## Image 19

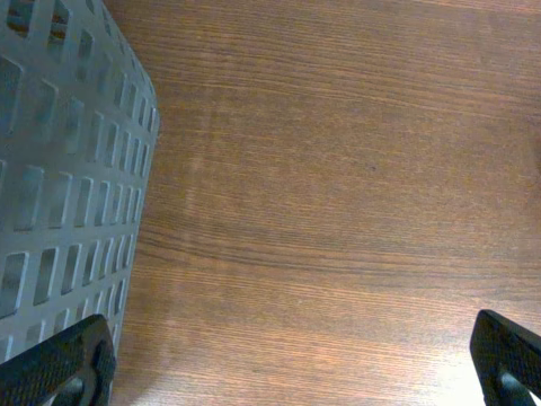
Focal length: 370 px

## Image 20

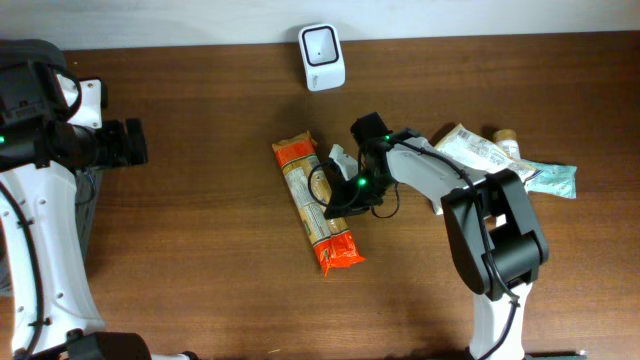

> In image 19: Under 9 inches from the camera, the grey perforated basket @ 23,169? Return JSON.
{"answer": true}
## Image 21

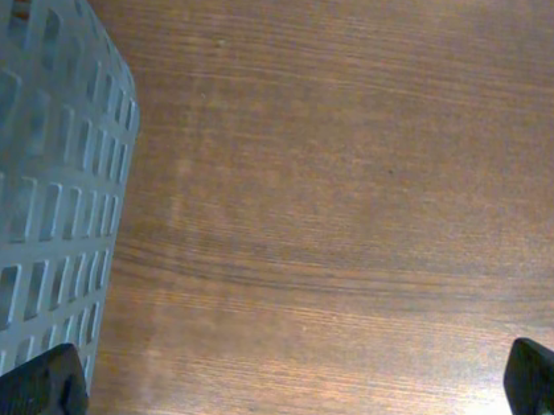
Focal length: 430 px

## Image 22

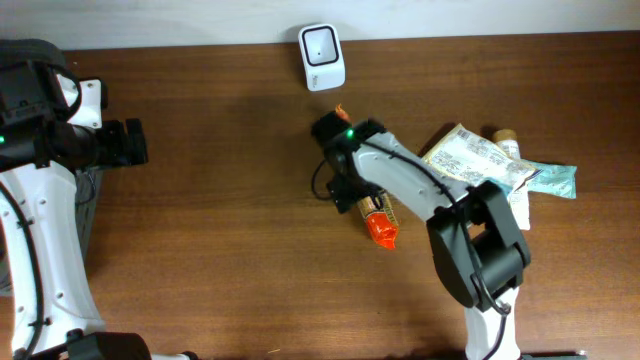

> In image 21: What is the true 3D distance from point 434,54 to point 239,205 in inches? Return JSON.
{"answer_in": 7.9}
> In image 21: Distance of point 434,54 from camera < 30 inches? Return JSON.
{"answer": true}
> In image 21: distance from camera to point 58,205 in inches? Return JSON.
{"answer_in": 9.5}
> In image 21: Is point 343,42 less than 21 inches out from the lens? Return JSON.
{"answer": true}
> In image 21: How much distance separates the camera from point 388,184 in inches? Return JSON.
{"answer_in": 13.5}
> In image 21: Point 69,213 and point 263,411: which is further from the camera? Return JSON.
{"answer": "point 263,411"}
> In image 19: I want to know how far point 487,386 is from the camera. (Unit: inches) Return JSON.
{"answer_in": 3.3}
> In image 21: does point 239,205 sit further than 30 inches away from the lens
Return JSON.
{"answer": false}
